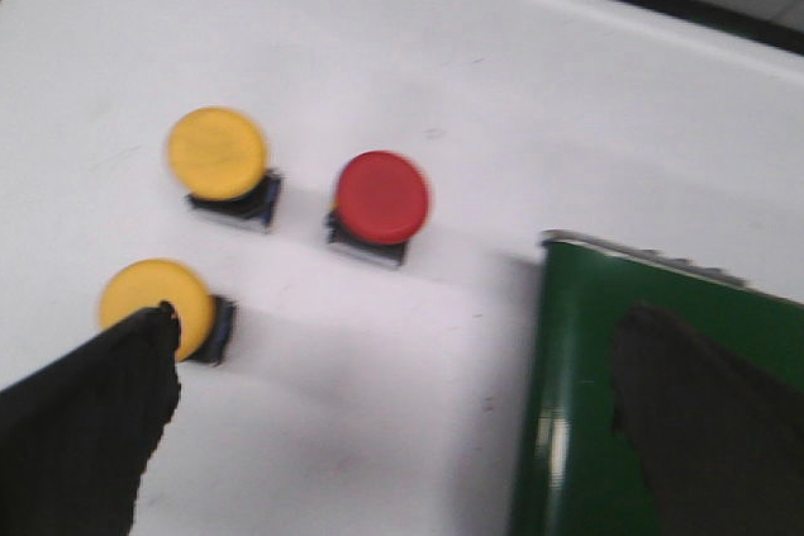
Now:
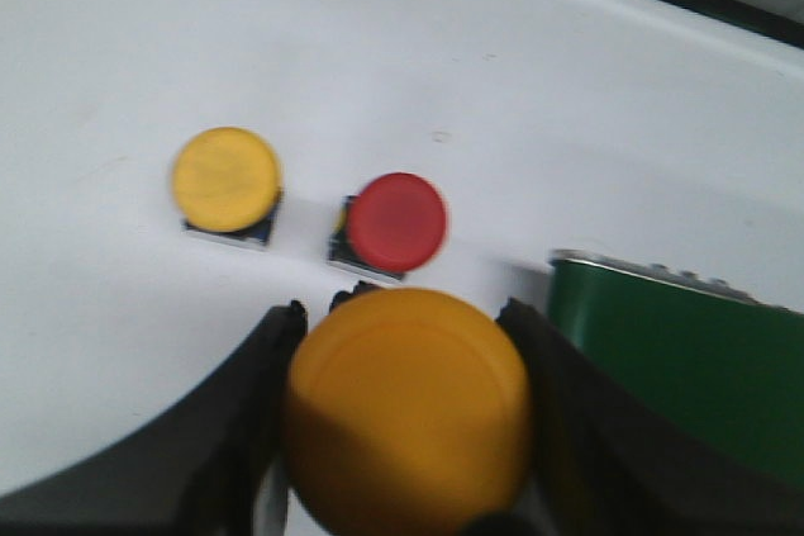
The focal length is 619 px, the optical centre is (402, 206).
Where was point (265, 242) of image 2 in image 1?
[267, 225]
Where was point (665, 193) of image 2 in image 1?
[668, 190]
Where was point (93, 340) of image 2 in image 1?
hidden
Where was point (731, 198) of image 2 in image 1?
[737, 197]
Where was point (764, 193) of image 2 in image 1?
[772, 193]
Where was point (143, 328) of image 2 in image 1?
hidden
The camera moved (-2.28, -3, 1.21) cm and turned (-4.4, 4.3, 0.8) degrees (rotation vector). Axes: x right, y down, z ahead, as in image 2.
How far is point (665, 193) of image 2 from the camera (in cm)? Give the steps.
Same point in image 1: (668, 190)
Lens distortion: small
Without the rotation = (668, 190) rotated by (4.4, -4.3, -0.8) degrees = (615, 140)
Disparity in y = 140 − 193 = -53 px
Pixels from centre = 140 − 206 = -66 px
Depth = (focal length × move down − pixels from centre × move ahead) / disparity = (619 × (-3) − (-66) × 1.21) / (-53) = (-1857 − (-79.86)) / (-53) = -1777.14 / (-53) = 33.5 cm
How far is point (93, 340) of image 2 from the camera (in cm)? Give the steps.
Same point in image 1: hidden, so can't triangulate
Estimated depth ≈ 26.5 cm
